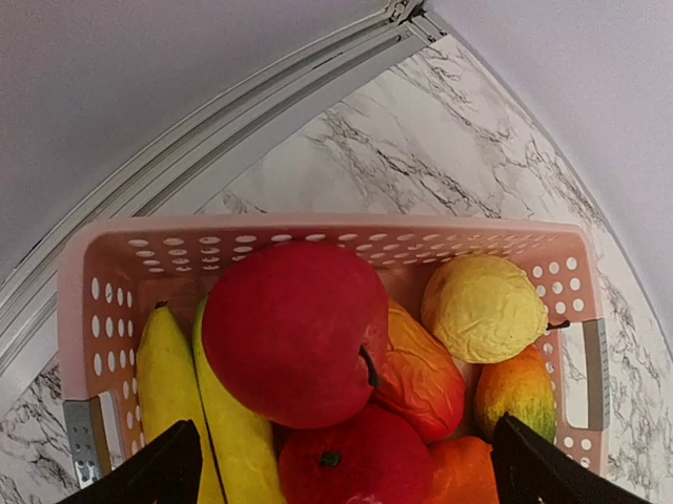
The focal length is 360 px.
| less depth (the surface at (330, 467) vs the surface at (217, 415)) | the surface at (330, 467) |
| farthest of the surface at (85, 361) and the surface at (314, 227) | the surface at (314, 227) |
| the surface at (51, 284) compared to the surface at (118, 254), nearer | the surface at (118, 254) |
